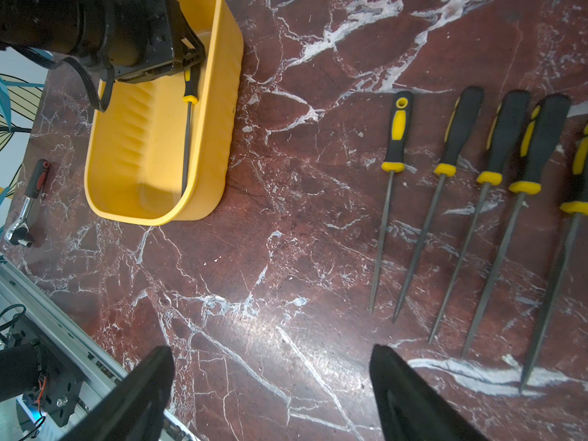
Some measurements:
- Which has more distance from the camera: point (x=132, y=347) or point (x=288, y=220)?
- point (x=132, y=347)
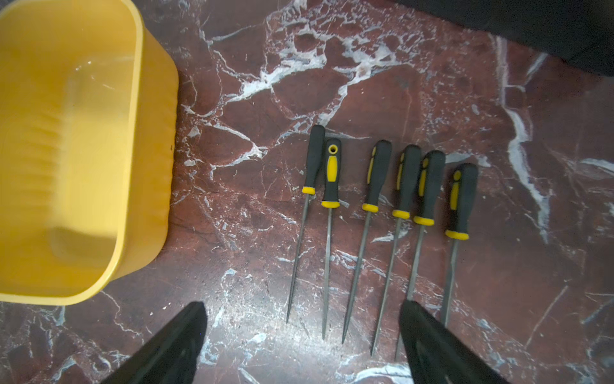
- Which has more distance from the camera: point (x=153, y=106) or point (x=174, y=223)?
- point (x=174, y=223)
